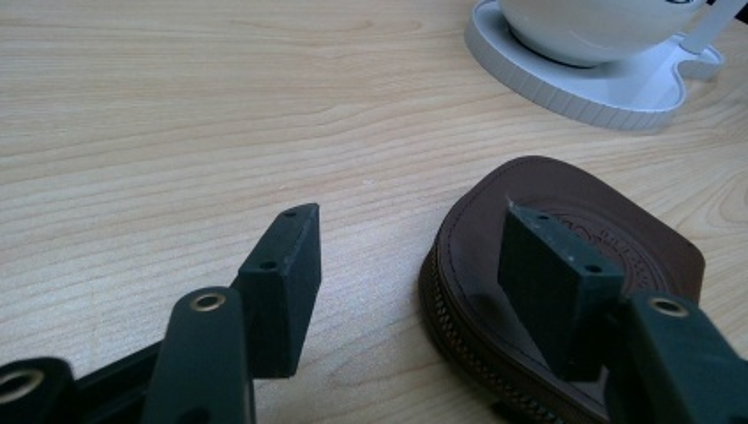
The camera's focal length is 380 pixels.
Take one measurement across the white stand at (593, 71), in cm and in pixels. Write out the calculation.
Actual size ≈ 16.7 cm
Opposite edges: (470, 49), (685, 88)
Apparent size = sqrt((685 - 470)^2 + (88 - 49)^2) = 219 px
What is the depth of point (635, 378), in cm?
6.1
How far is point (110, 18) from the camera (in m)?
0.216
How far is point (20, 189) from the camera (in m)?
0.136
